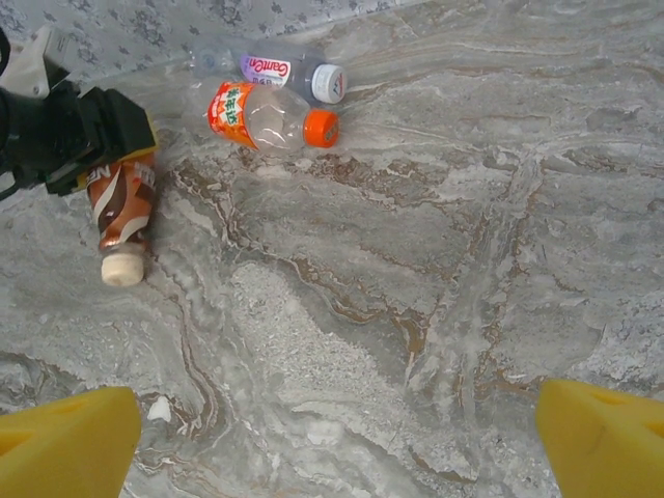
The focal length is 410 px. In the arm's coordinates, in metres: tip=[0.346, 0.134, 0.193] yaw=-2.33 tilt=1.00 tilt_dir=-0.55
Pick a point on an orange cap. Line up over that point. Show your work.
Orange cap: pixel (322, 123)
Going straight down, the gripper lands at: (433, 450)
Gap right in the image: about -0.051 m
Gap up in the image: about 0.240 m
Image right, in the arm's axes = (cos(yaw), sin(yaw)) = (cos(-2.33), sin(-2.33)) = (-0.688, -0.725)
Image up, in the arm's axes = (-sin(yaw), cos(yaw)) = (0.725, -0.688)
Move = gap right * image right + gap up * image up = -0.051 * (-0.688, -0.725) + 0.240 * (0.725, -0.688) = (0.209, -0.128) m
New position = tip + move = (0.346, 0.134) + (0.209, -0.128) = (0.555, 0.006) m
Length of the move = sqrt(0.209^2 + (-0.128)^2) = 0.245 m
Lined up already (within 0.02 m)? 0.245 >= 0.02, so no
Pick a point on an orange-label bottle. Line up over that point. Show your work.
Orange-label bottle: pixel (226, 119)
Going straight down, the gripper lands at: (433, 450)
Gap right in the image: about -0.135 m
Gap up in the image: about 0.262 m
Image right, in the arm's axes = (cos(yaw), sin(yaw)) = (cos(-2.33), sin(-2.33)) = (-0.688, -0.725)
Image up, in the arm's axes = (-sin(yaw), cos(yaw)) = (0.725, -0.688)
Move = gap right * image right + gap up * image up = -0.135 * (-0.688, -0.725) + 0.262 * (0.725, -0.688) = (0.283, -0.082) m
New position = tip + move = (0.346, 0.134) + (0.283, -0.082) = (0.629, 0.052) m
Length of the move = sqrt(0.283^2 + (-0.082)^2) = 0.295 m
Lined up already (within 0.02 m)? 0.295 >= 0.02, so no
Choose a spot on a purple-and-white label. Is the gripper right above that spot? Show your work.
Purple-and-white label: pixel (259, 70)
Going straight down, the gripper lands at: (433, 450)
Gap right in the image: about -0.105 m
Gap up in the image: about 0.314 m
Image right, in the arm's axes = (cos(yaw), sin(yaw)) = (cos(-2.33), sin(-2.33)) = (-0.688, -0.725)
Image up, in the arm's axes = (-sin(yaw), cos(yaw)) = (0.725, -0.688)
Move = gap right * image right + gap up * image up = -0.105 * (-0.688, -0.725) + 0.314 * (0.725, -0.688) = (0.300, -0.140) m
New position = tip + move = (0.346, 0.134) + (0.300, -0.140) = (0.646, -0.006) m
Length of the move = sqrt(0.300^2 + (-0.140)^2) = 0.331 m
Lined up (within 0.02 m)? 0.331 >= 0.02, so no
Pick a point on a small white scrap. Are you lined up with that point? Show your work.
Small white scrap: pixel (160, 410)
Going straight down, the gripper lands at: (433, 450)
Gap right in the image: about -0.200 m
Gap up in the image: about 0.035 m
Image right, in the arm's axes = (cos(yaw), sin(yaw)) = (cos(-2.33), sin(-2.33)) = (-0.688, -0.725)
Image up, in the arm's axes = (-sin(yaw), cos(yaw)) = (0.725, -0.688)
Move = gap right * image right + gap up * image up = -0.200 * (-0.688, -0.725) + 0.035 * (0.725, -0.688) = (0.163, 0.121) m
New position = tip + move = (0.346, 0.134) + (0.163, 0.121) = (0.509, 0.255) m
Length of the move = sqrt(0.163^2 + 0.121^2) = 0.203 m
Lined up (within 0.02 m)? 0.203 >= 0.02, so no
